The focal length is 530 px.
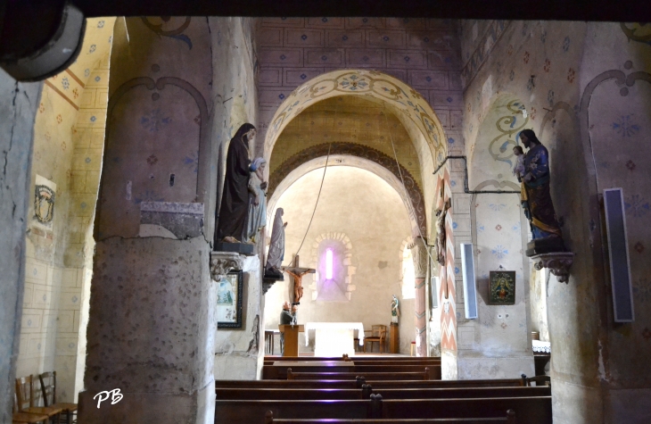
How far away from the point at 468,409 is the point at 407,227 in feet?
42.2

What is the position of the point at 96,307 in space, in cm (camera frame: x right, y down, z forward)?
(-203, 85, 471)

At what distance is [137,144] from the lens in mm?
4988

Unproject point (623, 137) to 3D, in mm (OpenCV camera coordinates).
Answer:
(2938, -738, 5230)

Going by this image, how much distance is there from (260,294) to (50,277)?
10.5 ft

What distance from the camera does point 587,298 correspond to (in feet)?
16.9

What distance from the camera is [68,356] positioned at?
7965 mm

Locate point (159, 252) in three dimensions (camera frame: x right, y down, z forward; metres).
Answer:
(-1.50, 0.36, 4.79)

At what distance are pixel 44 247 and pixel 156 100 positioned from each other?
153 inches

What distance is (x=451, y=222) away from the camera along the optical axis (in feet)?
29.1

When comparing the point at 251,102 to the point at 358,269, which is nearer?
the point at 251,102

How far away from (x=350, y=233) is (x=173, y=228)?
1431 centimetres

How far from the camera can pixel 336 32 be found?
30.8 feet

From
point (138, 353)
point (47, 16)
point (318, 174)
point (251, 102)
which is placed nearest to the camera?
point (47, 16)

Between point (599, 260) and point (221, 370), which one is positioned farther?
point (221, 370)

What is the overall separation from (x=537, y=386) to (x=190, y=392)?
4.12 m

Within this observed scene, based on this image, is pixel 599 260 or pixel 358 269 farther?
pixel 358 269

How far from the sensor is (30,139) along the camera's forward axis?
2514mm

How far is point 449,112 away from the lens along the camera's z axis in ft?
30.5

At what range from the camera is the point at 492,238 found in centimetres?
873

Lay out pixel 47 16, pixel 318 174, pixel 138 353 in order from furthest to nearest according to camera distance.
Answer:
pixel 318 174, pixel 138 353, pixel 47 16

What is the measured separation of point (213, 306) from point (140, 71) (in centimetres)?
238

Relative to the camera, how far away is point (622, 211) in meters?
4.96
